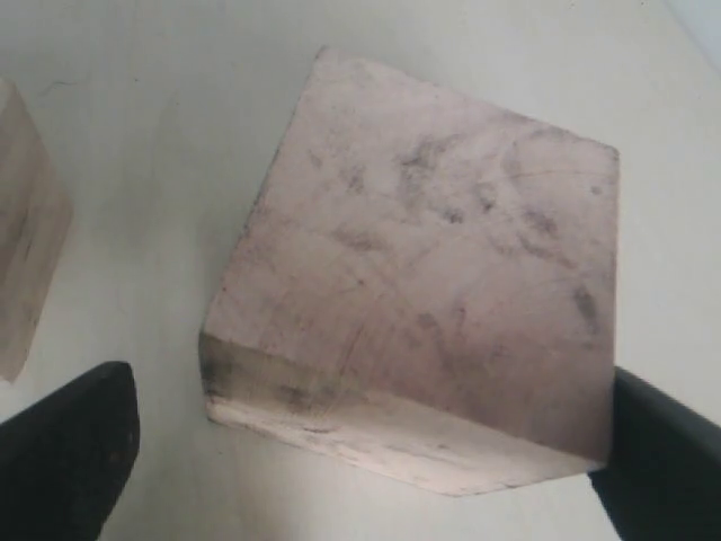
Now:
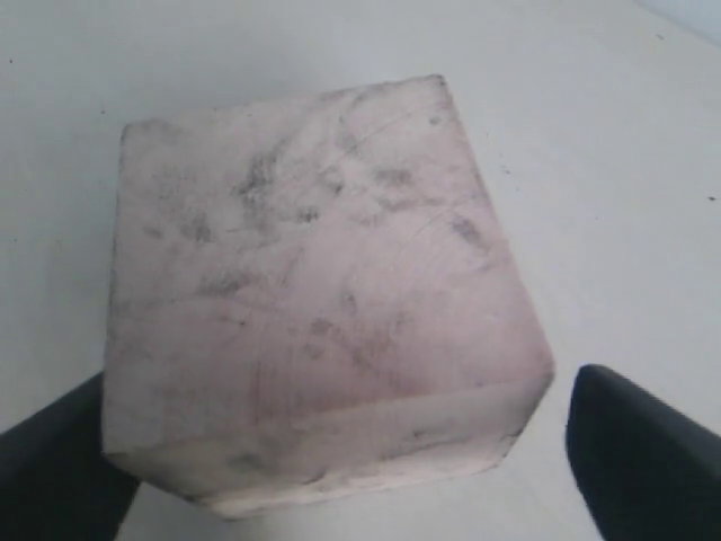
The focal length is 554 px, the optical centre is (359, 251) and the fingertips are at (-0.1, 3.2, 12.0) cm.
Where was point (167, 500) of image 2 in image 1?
[191, 382]
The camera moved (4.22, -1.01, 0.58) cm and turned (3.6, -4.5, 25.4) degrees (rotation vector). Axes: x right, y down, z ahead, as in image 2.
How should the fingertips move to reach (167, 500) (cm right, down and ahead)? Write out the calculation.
Match in image 1: (191, 382)
Lens distortion: small
Corrected for the turn = (191, 382) rotated by (-3.6, 4.5, -25.4) degrees = (313, 467)
Parallax in x = 313 − 167 = 146 px
Pixels from centre = 313 − 359 = -46 px
Depth = (focal length × move right − pixels from centre × move ahead) ÷ parallax = (554 × 4.22 − (-46) × 0.58) ÷ 146 = (2337.88 − (-26.68)) ÷ 146 = 2364.56 ÷ 146 = 16.2 cm
Right of the camera = (x − centre x) × depth ÷ focal length = (167 − 359) × 16.2 ÷ 554 = -5.6 cm
Down from the camera = (y − centre y) × depth ÷ focal length = (500 − 251) × 16.2 ÷ 554 = 7.3 cm
From the fingertips = (right, down, depth) − fingertips = (-5.6, 7.3, 16.2) − (-0.1, 3.2, 12.0) = (-5.5, 4.1, 4.2) cm
Between the fingers? no
